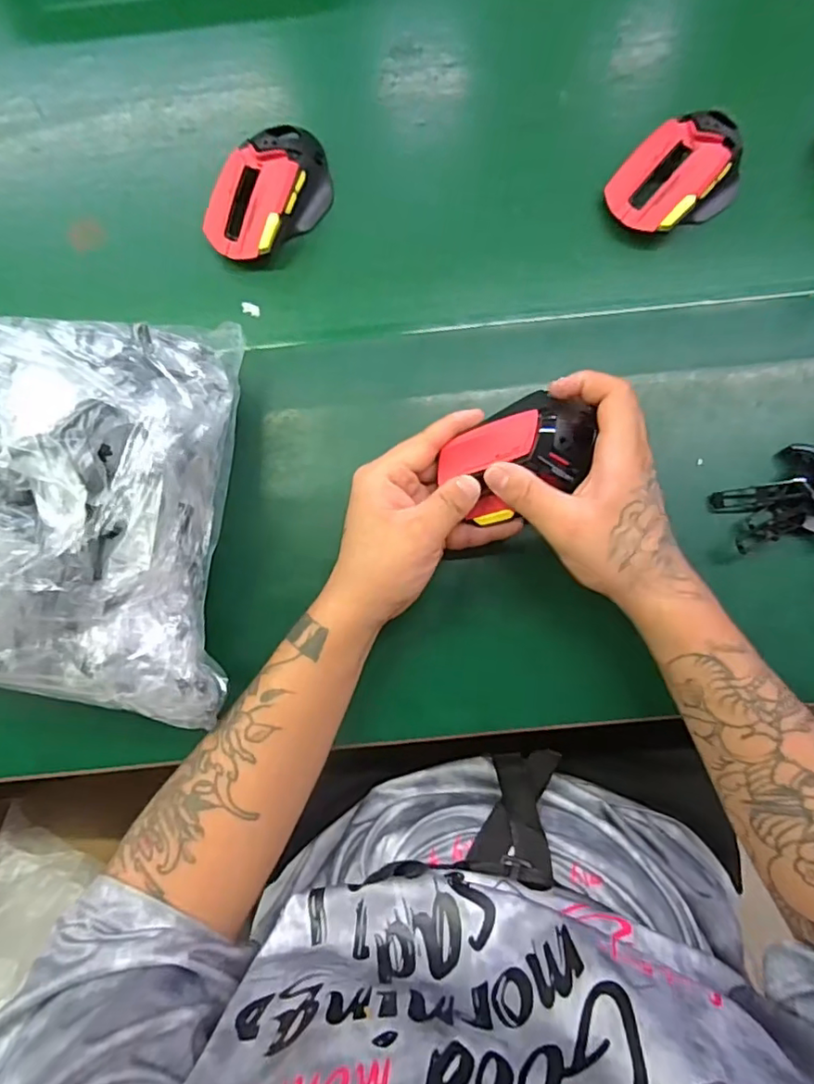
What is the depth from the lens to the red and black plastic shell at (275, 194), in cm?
43.9
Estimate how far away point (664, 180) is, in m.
0.412
